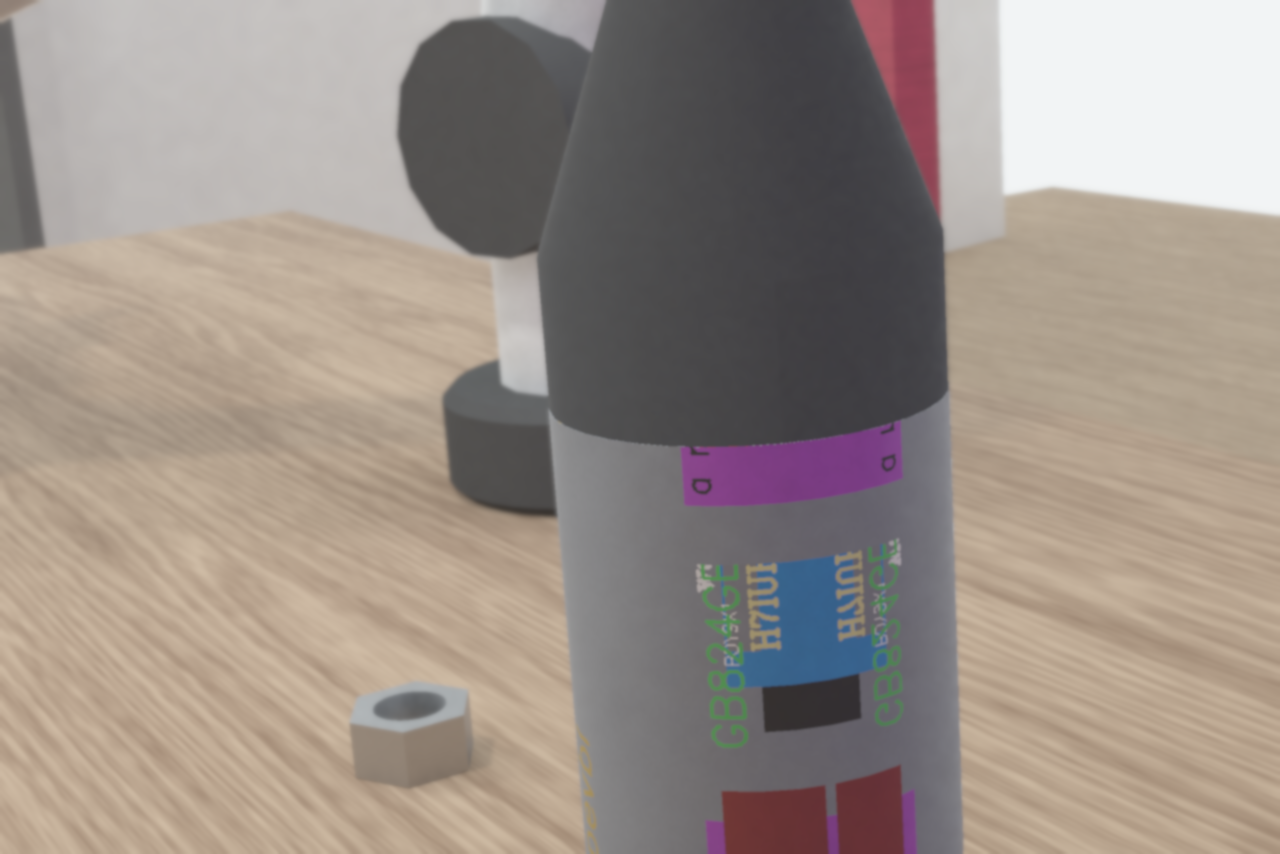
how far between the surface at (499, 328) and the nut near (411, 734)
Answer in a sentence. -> distance from the surface at (499, 328) to the nut near (411, 734) is roughly 23.0 centimeters
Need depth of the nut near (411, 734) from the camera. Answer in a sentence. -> Looking through the camera, the nut near (411, 734) is about 44.6 centimeters away.
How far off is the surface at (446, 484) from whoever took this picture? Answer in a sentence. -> The surface at (446, 484) has a depth from the camera of 67.7 centimeters.
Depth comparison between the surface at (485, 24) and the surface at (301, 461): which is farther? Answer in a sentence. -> Of the surface at (485, 24) and the surface at (301, 461), the one farther from the camera is the surface at (301, 461).
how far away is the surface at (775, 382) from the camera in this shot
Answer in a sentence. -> The surface at (775, 382) is at a depth of 27.4 centimeters.
